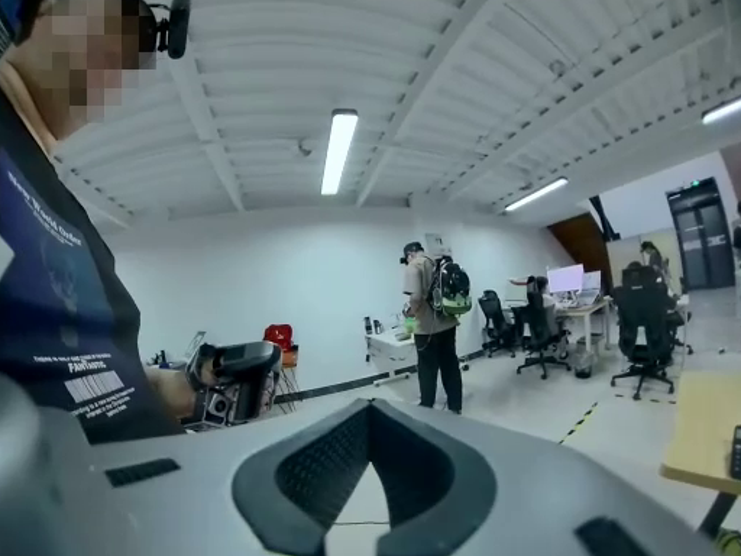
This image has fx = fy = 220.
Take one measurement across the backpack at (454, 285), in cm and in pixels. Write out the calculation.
True span ≈ 33.0 cm
Edges: (430, 285), (469, 285)
Apparent span = 469 - 430 = 39 px
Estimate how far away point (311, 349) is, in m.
2.877
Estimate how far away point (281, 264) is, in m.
2.859
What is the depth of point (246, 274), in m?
2.715
